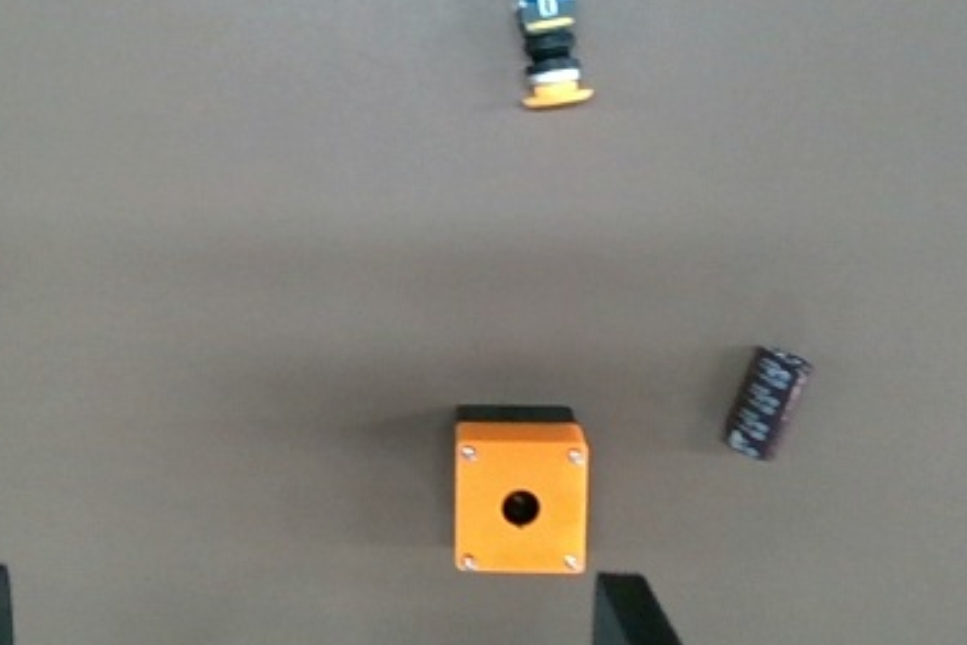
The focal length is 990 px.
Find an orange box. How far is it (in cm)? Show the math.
Pixel: (520, 456)
Edge pixels: (519, 573), (524, 409)
Apparent span = sqrt((524 - 519)^2 + (573 - 409)^2) = 164 px
True span: about 9.3 cm
Depth = focal length * true span / apparent span = 990 * 9.3 / 164 = 56.1 cm
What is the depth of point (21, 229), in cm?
61.0
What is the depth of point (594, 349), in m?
0.599
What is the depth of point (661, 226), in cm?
58.3
